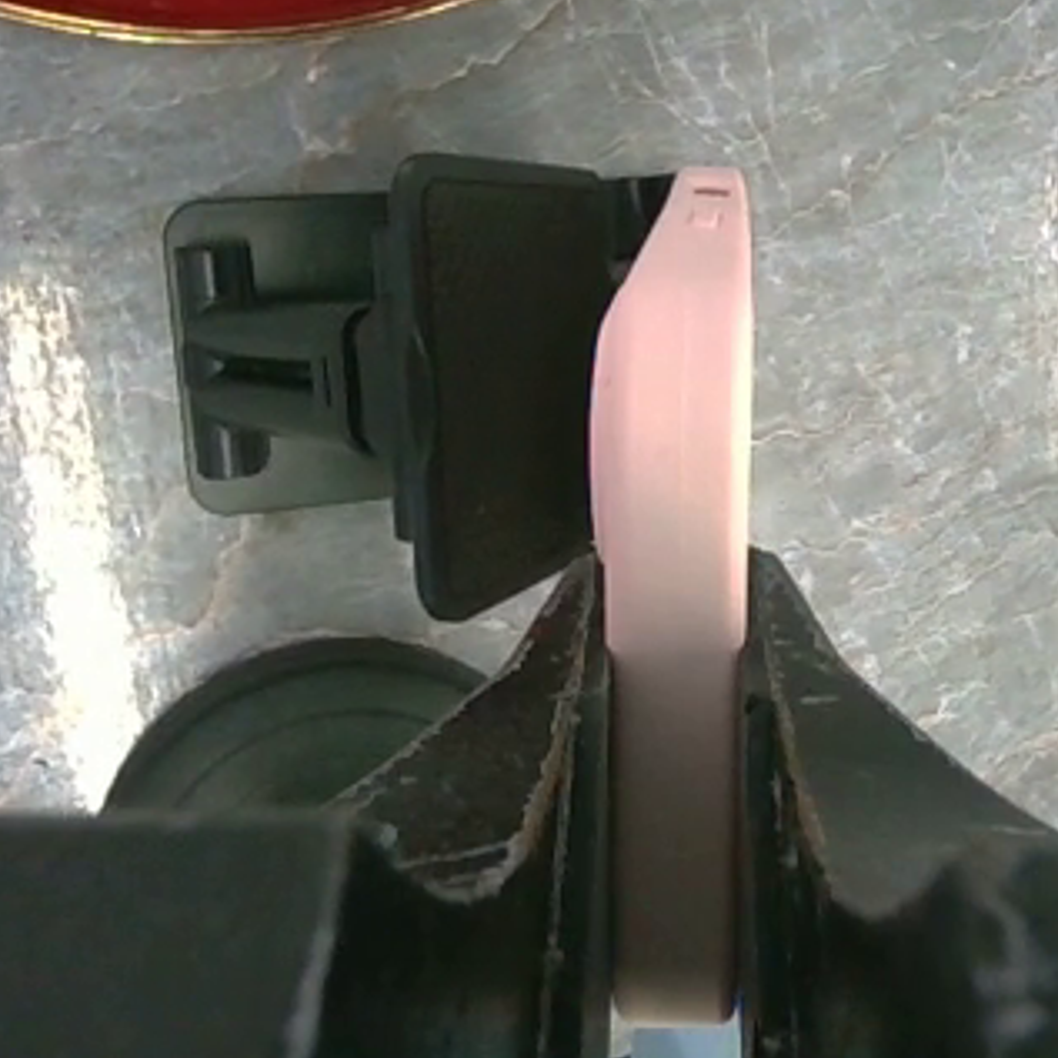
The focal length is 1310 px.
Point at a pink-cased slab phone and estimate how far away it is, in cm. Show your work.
Position in the image: (672, 348)
Opposite edges: (604, 595), (744, 598)
Size in the image = sqrt((744 - 604)^2 + (598 - 595)^2) = 140 px
Actual size ≈ 1.2 cm
Depth = focal length * actual size / size in the image = 1310 * 1.2 / 140 = 11.2 cm
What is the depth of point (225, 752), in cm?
28.9
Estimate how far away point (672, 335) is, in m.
0.108
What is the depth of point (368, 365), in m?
0.200
